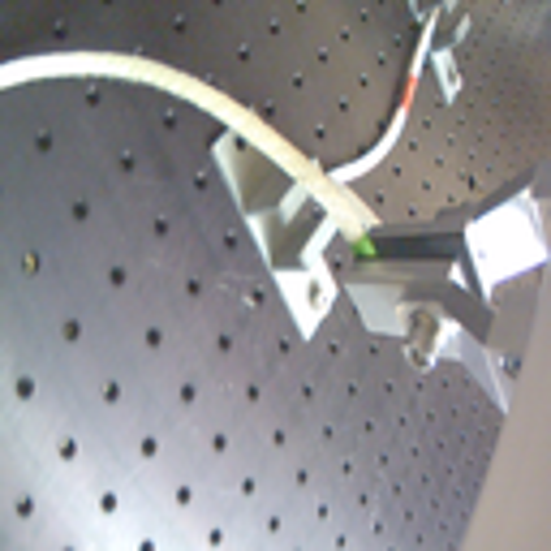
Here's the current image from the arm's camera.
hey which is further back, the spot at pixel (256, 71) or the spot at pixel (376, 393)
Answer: Farther: the spot at pixel (376, 393)
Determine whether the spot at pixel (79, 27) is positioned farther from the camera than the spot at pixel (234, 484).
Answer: No
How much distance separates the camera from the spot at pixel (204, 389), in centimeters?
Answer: Approximately 19.3 centimetres.
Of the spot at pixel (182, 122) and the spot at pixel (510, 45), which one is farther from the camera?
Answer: The spot at pixel (510, 45) is the farther one.
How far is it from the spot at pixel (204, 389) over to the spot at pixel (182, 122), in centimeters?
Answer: approx 8.8 centimetres
